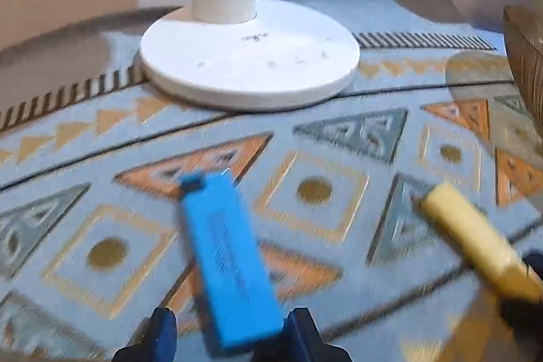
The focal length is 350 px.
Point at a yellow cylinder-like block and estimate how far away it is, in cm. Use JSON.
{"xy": [484, 246], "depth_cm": 13.2}
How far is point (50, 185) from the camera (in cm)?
16.9
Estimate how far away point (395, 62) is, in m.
0.238
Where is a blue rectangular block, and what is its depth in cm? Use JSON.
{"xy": [246, 314], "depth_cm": 11.8}
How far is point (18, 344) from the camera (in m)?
0.122
